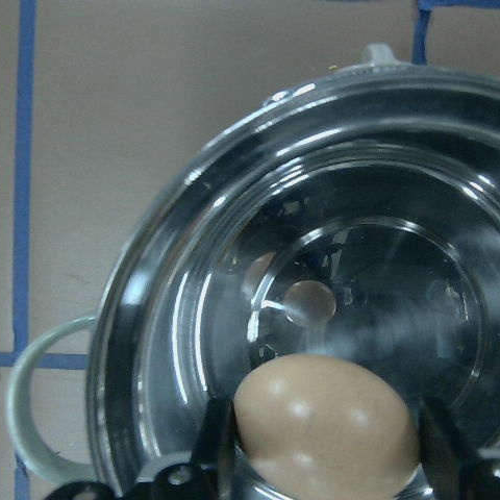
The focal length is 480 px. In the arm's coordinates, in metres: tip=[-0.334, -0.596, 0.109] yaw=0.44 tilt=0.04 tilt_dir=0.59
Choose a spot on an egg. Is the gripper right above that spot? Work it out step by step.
Egg: pixel (325, 421)
Spot straight below the gripper: (324, 424)
Gap right in the image ≈ -0.002 m
Gap up in the image ≈ 0.012 m
Image right, in the arm's axes = (cos(yaw), sin(yaw)) = (cos(0.44), sin(0.44)) = (0.905, 0.426)
Image up, in the arm's axes = (-sin(yaw), cos(yaw)) = (-0.426, 0.905)
Move = gap right · image right + gap up · image up = -0.002 · (0.905, 0.426) + 0.012 · (-0.426, 0.905) = (-0.007, 0.010) m
New position = tip + move = (-0.334, -0.596) + (-0.007, 0.010) = (-0.341, -0.586) m
Length of the move = √((-0.007)² + 0.010²) = 0.012 m
Lined up (within 0.02 m)? 0.012 < 0.02, so yes
